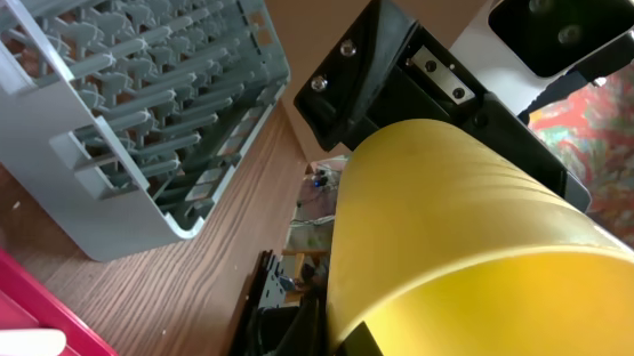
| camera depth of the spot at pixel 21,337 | 28 cm. |
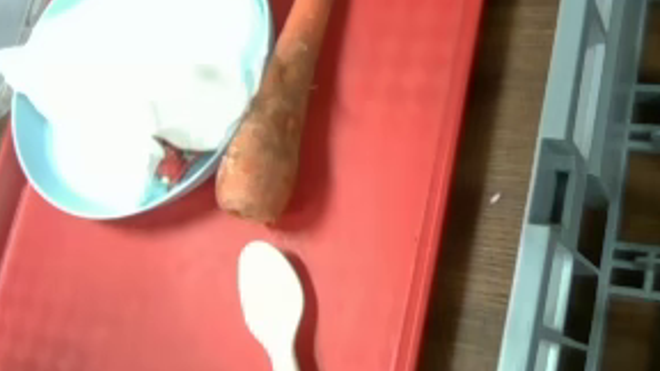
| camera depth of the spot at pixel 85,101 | 45 cm. |
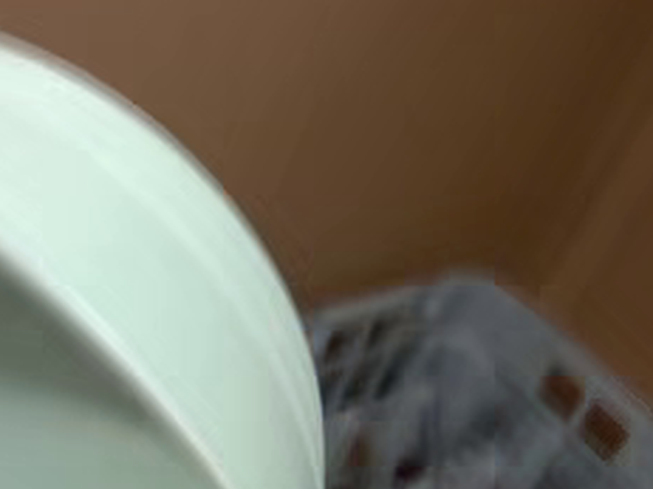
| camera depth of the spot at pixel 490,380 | 56 cm. |
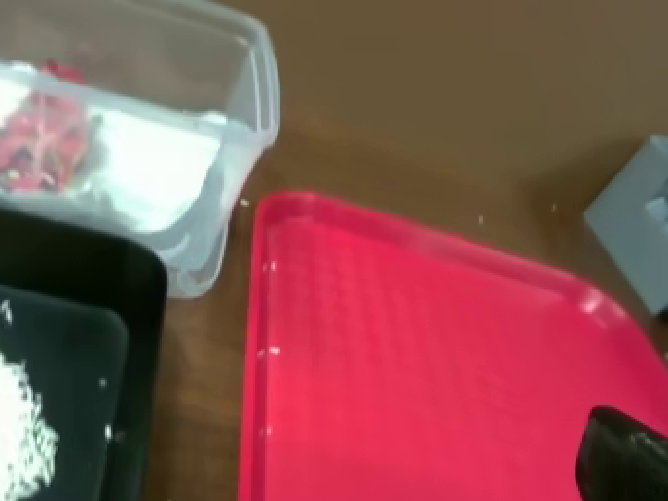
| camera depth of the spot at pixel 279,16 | 55 cm. |
